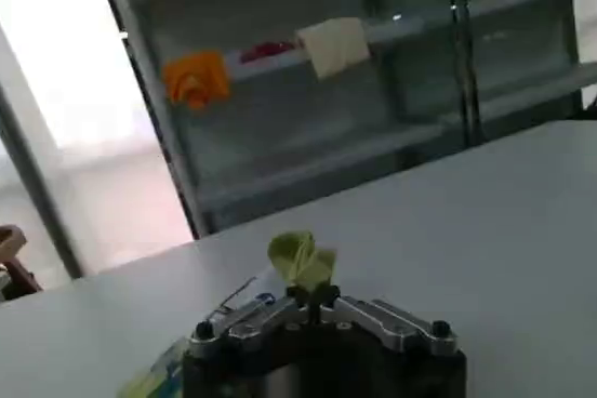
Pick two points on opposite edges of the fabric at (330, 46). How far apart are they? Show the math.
Actual size: about 19.7 cm
Endpoints: (308, 55), (364, 33)
Size in pixels = sqrt((364 - 308)^2 + (55 - 33)^2) = 60 px
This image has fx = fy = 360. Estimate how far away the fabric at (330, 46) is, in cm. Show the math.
Depth = focal length * actual size / size in pixels = 360 * 19.7 / 60 = 118.2 cm
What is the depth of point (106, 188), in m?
1.64
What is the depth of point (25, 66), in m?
1.47
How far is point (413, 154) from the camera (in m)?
1.53
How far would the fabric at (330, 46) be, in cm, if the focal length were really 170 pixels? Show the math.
Depth = focal length * actual size / size in pixels = 170 * 19.7 / 60 = 55.8 cm
